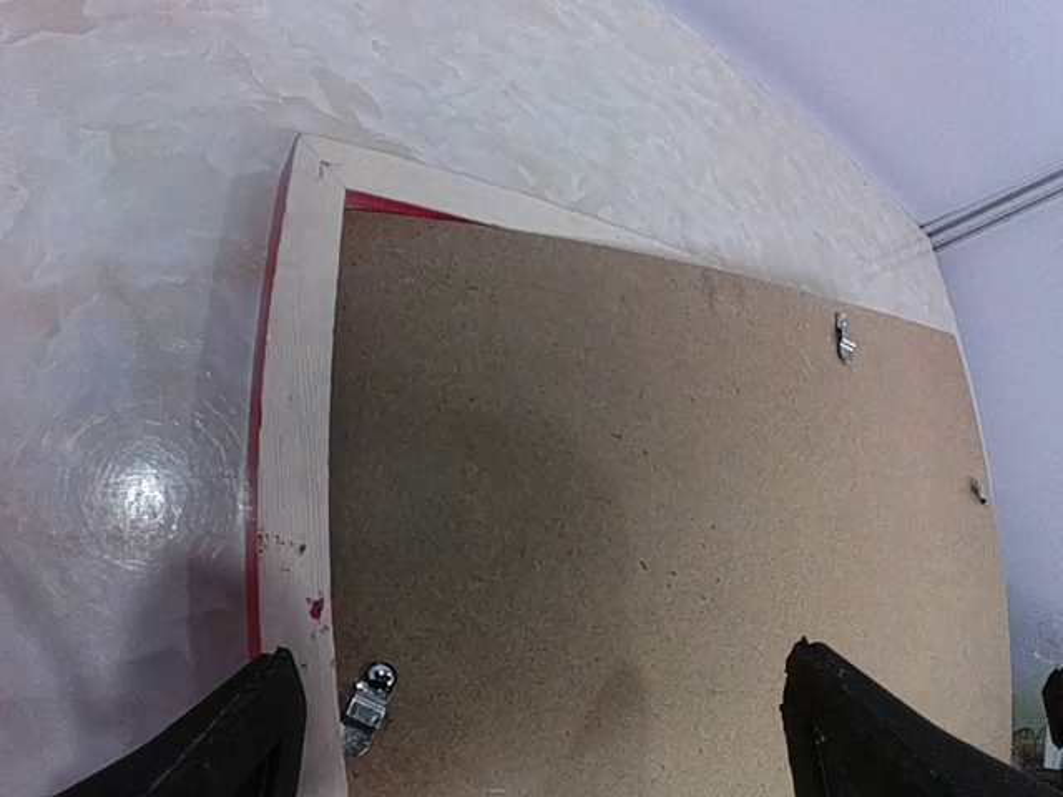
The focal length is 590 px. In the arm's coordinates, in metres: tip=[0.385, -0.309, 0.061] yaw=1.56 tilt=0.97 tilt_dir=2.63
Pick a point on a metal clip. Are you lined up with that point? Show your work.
Metal clip: pixel (362, 718)
Going straight down, the gripper lands at: (455, 673)
Error right in the picture ≈ -0.021 m
Error up in the picture ≈ -0.009 m
Picture right, in the arm's axes = (cos(yaw), sin(yaw)) = (cos(1.56), sin(1.56)) = (0.011, 1.000)
Picture up, in the arm's axes = (-sin(yaw), cos(yaw)) = (-1.000, 0.011)
Move = error right × picture right + error up × picture up = -0.021 × (0.011, 1.000) + (-0.009) × (-1.000, 0.011) = (0.009, -0.021) m
Goal = tip + move = (0.385, -0.309) + (0.009, -0.021) = (0.394, -0.330) m
Distance to move = √(0.009² + (-0.021)²) = 0.023 m
Lined up (within 0.02 m)? 0.023 ≥ 0.02, so no
